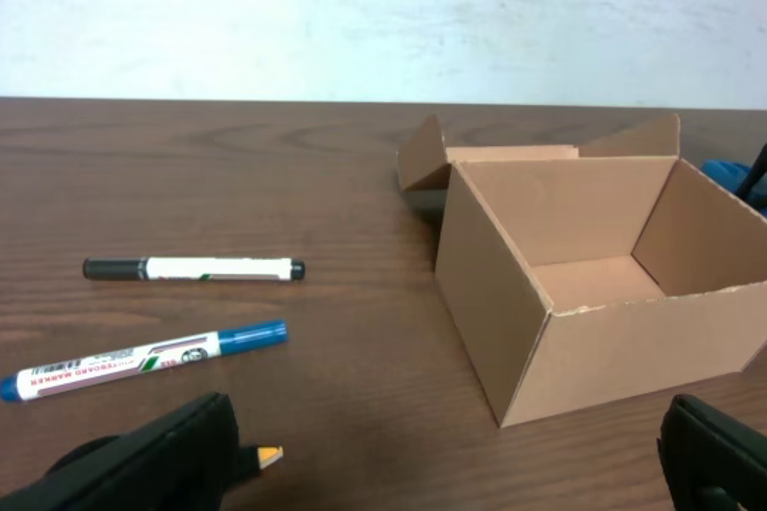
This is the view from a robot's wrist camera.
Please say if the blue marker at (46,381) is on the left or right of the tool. left
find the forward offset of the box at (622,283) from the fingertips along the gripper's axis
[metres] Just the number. 0.265
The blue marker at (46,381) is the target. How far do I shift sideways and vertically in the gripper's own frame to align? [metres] 0.206 to the left / 0.090 down
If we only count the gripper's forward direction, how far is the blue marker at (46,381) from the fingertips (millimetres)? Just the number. 112
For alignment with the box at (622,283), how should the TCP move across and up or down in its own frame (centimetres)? 14.8 to the right / 11.8 down
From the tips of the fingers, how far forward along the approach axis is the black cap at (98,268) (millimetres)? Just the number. 196
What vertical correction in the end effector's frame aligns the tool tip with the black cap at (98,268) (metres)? 0.068 down
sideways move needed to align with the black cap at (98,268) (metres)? 0.229 to the left
